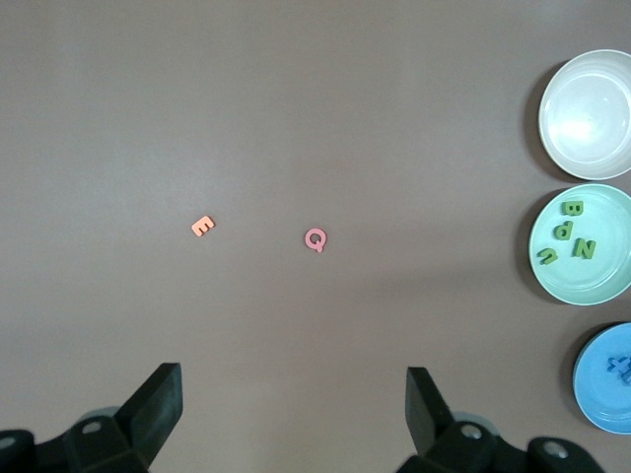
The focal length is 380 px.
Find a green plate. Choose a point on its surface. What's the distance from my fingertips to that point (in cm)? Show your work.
Where the fingertips would meet: at (294, 385), depth ~ 16.4 cm
Green plate: at (602, 285), depth ~ 63.8 cm
Ahead = object depth - fingertip depth = 63.8 - 16.4 = 47.4 cm
Right of the fingertips ~ 48.9 cm
Down from the fingertips ~ 1.3 cm
Total distance = sqrt(ahead**2 + right**2 + down**2) = sqrt(47.4**2 + 48.9**2 + 1.3**2) = 68.1 cm
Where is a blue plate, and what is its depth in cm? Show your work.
Pixel: (591, 392)
Edge pixels: (601, 331), (601, 429)
Size in the image = 429 - 331 = 98 px
Physical size ~ 17.2 cm
Distance = focal length * physical size / size in the image = 380 * 17.2 / 98 = 66.7 cm
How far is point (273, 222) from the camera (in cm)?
61.4
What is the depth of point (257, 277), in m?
0.621
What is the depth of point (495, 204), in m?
0.630
